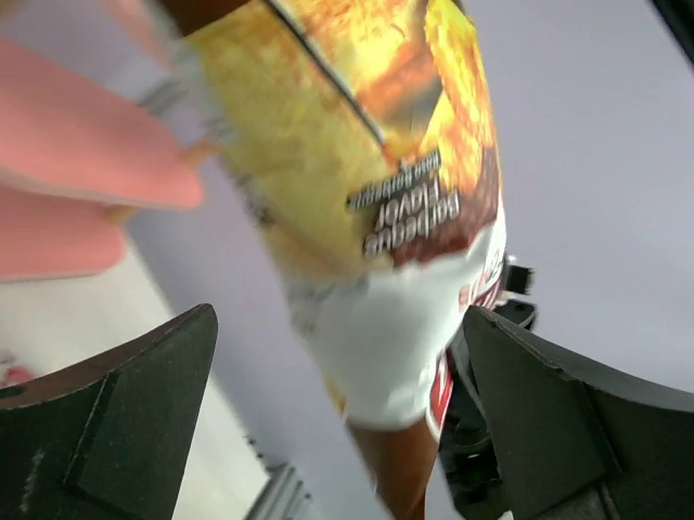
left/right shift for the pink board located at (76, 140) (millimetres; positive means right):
-288
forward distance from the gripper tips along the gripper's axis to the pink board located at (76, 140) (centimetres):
30.2
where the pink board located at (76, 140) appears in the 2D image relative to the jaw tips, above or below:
above
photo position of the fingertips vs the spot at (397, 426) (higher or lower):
higher
